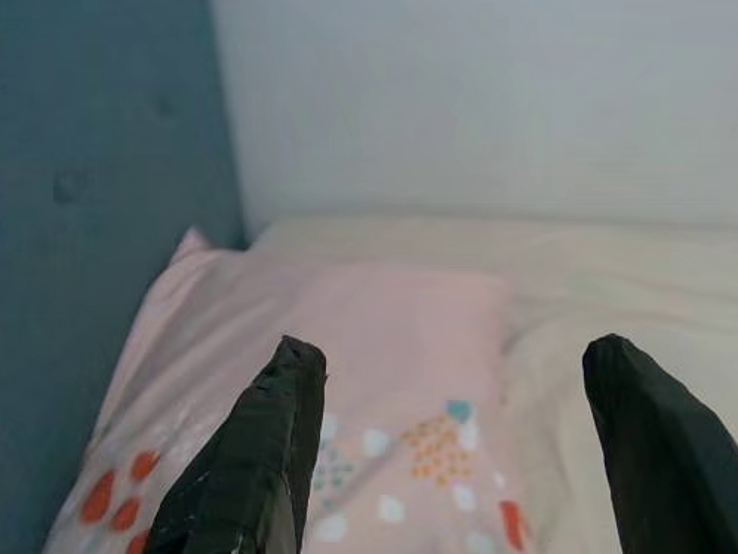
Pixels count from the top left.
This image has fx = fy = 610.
I need to know: is the dotted cushion at x=415, y=541 over 30 cm from the camera? yes
Quick one: the point at x=464, y=246 or the point at x=495, y=470, which is farther out from the camera? point at x=464, y=246
Could you work out the distance between the point at x=317, y=538 and the point at x=507, y=317 (centimetres)? 48.3
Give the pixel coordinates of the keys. not in this picture
